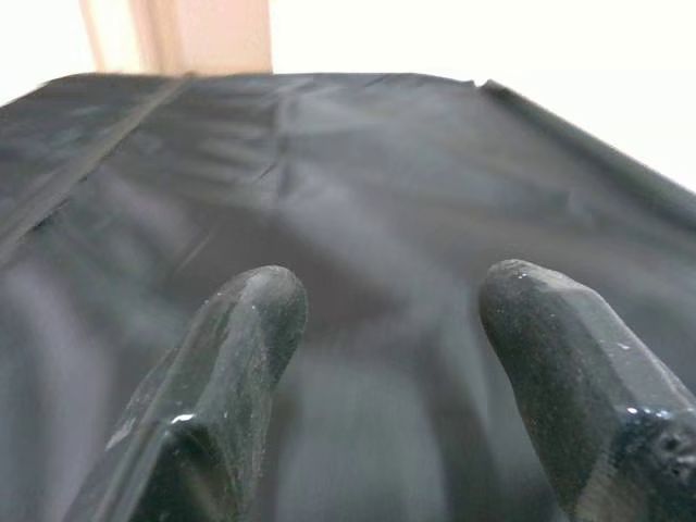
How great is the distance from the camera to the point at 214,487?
0.062 m

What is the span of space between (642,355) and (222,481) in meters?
0.062

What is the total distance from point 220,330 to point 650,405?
0.197 ft

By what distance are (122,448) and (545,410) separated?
0.063 meters

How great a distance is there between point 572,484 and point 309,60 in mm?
573

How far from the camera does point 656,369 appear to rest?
6.0 centimetres

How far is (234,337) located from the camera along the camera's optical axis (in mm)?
68

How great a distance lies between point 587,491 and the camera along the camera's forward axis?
63mm

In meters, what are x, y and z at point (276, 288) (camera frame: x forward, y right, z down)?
(0.087, -0.015, 0.006)

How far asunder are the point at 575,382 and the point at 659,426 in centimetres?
1.1

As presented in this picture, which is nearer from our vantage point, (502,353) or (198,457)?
(198,457)

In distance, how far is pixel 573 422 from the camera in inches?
2.51

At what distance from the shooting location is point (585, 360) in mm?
63

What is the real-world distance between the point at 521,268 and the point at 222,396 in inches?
2.43

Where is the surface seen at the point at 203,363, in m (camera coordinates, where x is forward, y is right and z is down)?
(0.063, -0.022, 0.015)

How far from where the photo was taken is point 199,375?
61 millimetres

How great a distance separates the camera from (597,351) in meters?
0.063

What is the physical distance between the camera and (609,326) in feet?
0.219

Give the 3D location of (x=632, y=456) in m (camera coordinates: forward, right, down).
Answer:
(0.056, 0.035, 0.026)
